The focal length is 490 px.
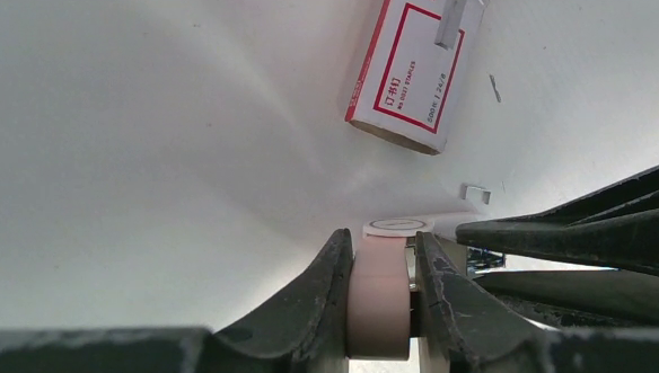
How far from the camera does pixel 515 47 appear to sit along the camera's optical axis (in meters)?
0.21

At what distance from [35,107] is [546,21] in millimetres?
203

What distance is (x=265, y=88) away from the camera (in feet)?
0.57

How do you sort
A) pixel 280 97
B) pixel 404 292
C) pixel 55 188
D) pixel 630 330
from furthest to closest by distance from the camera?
pixel 280 97 > pixel 55 188 > pixel 404 292 > pixel 630 330

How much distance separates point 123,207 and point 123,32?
2.16 inches

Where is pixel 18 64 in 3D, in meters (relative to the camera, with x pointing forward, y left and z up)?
(0.151, 0.089, 0.035)

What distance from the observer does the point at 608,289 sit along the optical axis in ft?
0.43

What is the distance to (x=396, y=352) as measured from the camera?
10.9 centimetres

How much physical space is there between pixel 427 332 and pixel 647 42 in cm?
22.8

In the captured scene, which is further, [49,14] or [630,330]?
[49,14]

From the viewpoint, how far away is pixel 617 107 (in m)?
0.23

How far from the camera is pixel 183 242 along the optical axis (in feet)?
0.55

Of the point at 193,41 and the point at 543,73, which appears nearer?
the point at 193,41

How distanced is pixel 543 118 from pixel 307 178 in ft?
0.38

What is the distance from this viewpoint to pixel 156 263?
0.17 metres

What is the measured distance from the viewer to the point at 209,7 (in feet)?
0.55

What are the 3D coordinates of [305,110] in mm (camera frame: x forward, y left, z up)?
(179, 8, 27)

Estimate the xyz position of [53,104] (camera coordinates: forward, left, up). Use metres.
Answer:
(0.155, 0.081, 0.024)

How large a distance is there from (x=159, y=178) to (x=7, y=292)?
0.05 meters

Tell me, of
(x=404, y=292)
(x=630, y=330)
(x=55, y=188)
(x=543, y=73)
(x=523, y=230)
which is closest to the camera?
(x=630, y=330)

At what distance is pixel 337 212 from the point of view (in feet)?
0.60

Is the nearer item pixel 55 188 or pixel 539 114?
pixel 55 188
